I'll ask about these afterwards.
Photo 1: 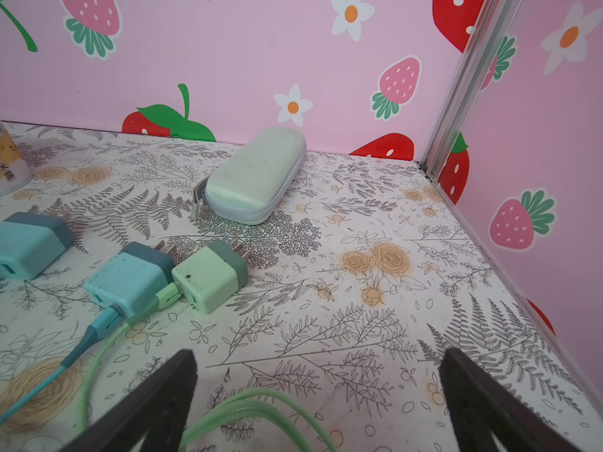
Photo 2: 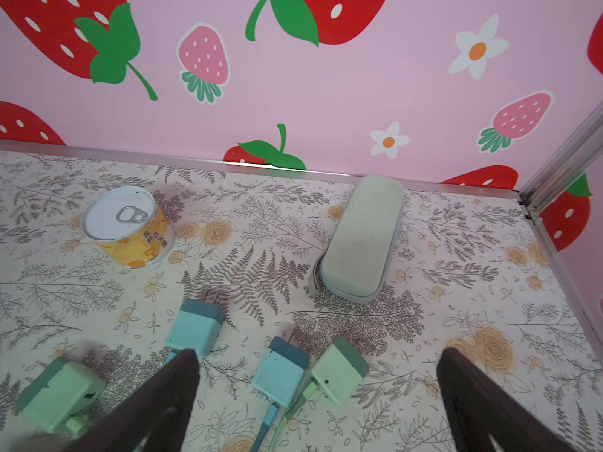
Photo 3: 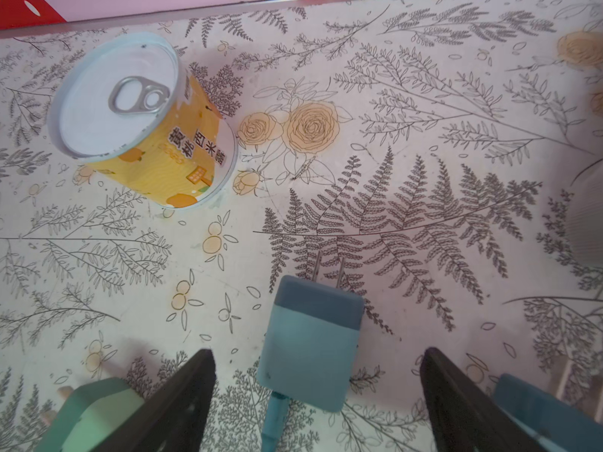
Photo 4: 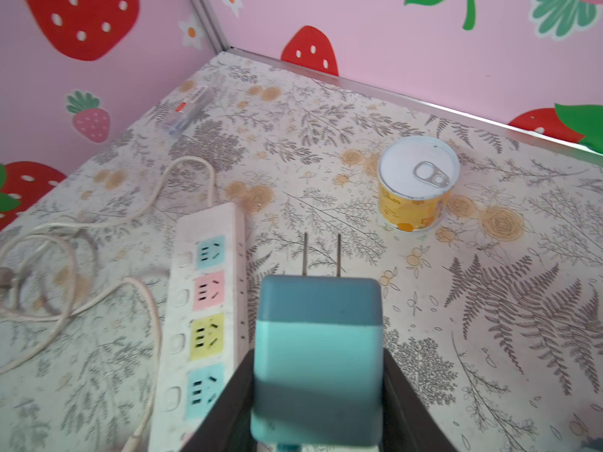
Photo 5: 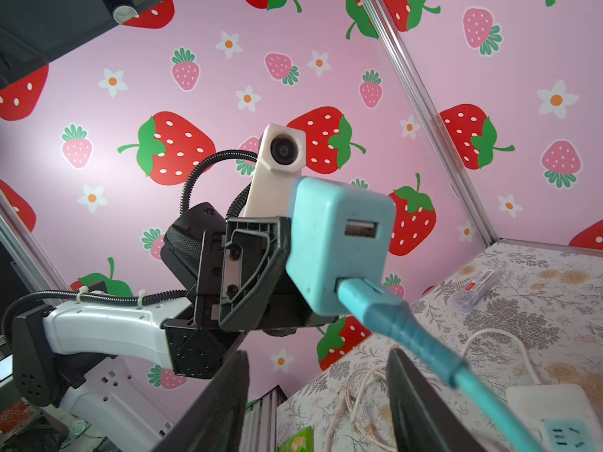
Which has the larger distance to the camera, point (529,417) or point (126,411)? point (126,411)
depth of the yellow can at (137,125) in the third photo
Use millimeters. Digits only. 126
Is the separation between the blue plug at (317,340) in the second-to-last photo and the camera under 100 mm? Yes
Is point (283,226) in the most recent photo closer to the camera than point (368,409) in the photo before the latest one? No
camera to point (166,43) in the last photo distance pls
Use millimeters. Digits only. 638
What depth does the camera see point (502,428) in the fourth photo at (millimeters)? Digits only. 183
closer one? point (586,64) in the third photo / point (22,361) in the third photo point (586,64) in the third photo
